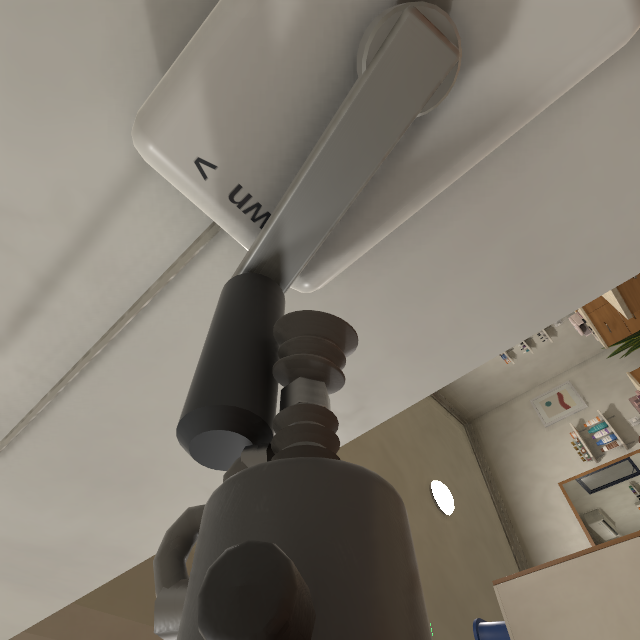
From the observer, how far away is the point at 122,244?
0.229m

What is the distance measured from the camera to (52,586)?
0.489 meters

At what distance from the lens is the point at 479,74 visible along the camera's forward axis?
0.434 feet

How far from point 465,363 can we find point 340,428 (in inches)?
4.37

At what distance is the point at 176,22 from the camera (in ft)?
0.560

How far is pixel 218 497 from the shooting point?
2.76 inches

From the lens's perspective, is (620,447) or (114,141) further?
(620,447)

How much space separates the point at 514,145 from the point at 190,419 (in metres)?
0.200

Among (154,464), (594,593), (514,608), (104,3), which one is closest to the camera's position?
(104,3)

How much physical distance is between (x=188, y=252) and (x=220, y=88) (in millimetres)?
84

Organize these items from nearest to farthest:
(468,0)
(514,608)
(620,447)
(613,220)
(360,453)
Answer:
(468,0) → (613,220) → (514,608) → (360,453) → (620,447)

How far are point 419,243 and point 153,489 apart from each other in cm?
32.2

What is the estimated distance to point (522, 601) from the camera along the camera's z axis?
1.695 meters

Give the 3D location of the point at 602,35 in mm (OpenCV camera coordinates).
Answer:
(88, -89, 127)

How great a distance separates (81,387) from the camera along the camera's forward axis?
29.5cm

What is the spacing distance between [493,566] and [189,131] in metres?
4.529

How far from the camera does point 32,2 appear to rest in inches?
6.53

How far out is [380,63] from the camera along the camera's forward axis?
0.365 feet

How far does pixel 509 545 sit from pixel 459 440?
3.940 feet

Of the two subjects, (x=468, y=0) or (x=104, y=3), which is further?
(x=104, y=3)

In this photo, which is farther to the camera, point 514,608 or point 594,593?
point 514,608

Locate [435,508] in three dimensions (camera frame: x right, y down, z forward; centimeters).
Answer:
(99.0, 161.5, 347.3)

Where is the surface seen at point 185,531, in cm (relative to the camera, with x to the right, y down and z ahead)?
(-2.7, 4.3, 8.1)
